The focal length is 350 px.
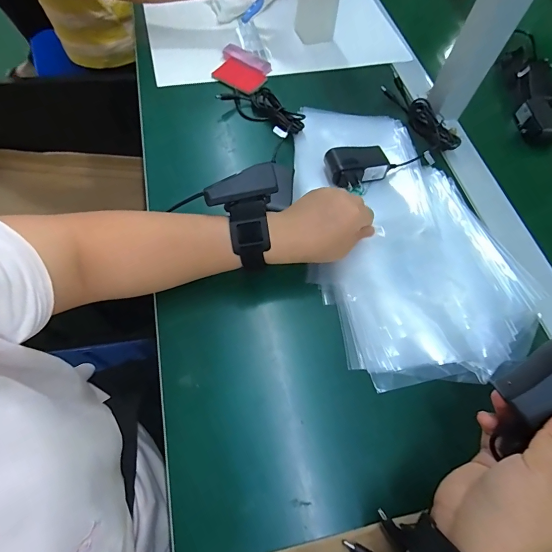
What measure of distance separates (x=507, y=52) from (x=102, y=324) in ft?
3.10

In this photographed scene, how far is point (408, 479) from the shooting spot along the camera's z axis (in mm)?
303

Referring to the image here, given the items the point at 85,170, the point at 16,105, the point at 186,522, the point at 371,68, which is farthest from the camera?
the point at 85,170

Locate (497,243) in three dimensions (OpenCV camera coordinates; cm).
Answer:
(26.4, -3.9, 41.5)

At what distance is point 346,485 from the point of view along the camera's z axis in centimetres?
31.5

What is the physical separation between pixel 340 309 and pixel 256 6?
46.9 centimetres

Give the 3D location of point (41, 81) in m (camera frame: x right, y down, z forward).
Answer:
(-0.434, -0.361, 0.640)

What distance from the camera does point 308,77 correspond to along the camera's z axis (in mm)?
560

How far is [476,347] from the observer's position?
0.35 m

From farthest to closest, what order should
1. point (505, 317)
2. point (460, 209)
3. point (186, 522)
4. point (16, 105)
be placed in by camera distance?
point (16, 105) → point (460, 209) → point (505, 317) → point (186, 522)

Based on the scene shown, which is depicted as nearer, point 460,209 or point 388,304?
point 388,304

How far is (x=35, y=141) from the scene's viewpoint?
2.411ft

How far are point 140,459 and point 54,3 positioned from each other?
2.749ft

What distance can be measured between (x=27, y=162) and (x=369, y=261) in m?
0.79

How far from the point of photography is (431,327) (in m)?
0.36

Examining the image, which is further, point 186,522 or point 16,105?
point 16,105

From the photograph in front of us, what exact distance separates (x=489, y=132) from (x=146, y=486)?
2.857 feet

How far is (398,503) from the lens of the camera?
11.60 inches

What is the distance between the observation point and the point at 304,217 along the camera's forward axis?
1.066ft

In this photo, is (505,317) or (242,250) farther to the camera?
(505,317)

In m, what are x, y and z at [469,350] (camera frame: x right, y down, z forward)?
(0.196, 0.076, 0.352)

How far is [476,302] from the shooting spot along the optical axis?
37.1 centimetres

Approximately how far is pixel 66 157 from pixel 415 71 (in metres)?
0.74
